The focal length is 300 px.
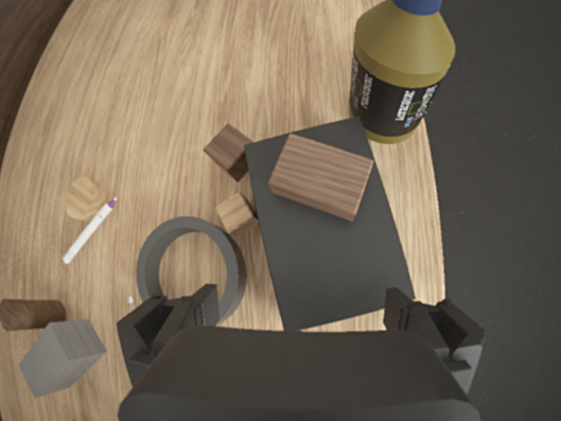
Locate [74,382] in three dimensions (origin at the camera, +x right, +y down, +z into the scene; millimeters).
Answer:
(-238, 194, 245)

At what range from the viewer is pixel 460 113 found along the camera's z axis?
99.1cm

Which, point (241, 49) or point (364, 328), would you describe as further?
point (241, 49)

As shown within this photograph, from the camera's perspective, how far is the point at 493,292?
0.83 metres

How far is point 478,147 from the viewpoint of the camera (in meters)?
0.95

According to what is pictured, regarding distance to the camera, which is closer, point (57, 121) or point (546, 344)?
point (57, 121)

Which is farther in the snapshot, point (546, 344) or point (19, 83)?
point (546, 344)

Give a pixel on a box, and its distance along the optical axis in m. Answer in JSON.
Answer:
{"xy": [326, 245], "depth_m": 0.191}

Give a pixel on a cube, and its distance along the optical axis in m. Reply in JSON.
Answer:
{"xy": [229, 152], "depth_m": 0.236}

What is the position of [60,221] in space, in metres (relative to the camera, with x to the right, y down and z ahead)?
(-0.264, 0.013, 0.292)

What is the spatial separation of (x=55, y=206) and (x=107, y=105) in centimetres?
14.1

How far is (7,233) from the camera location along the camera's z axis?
31.0cm

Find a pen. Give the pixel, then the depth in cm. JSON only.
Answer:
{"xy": [89, 230], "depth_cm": 27.2}

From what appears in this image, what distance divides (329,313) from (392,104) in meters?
0.15

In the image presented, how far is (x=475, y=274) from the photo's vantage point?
85.8 cm

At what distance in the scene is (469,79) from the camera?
1.02 metres

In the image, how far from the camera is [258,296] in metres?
0.24

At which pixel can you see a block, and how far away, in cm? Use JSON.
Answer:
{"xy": [320, 176], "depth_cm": 17.8}

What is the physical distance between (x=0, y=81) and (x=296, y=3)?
0.58m

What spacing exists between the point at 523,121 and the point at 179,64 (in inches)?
52.43

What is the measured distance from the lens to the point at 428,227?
0.23m

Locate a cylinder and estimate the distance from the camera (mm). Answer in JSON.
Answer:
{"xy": [85, 198], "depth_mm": 264}

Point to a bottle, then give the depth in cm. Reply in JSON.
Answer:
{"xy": [400, 57], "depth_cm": 14.9}
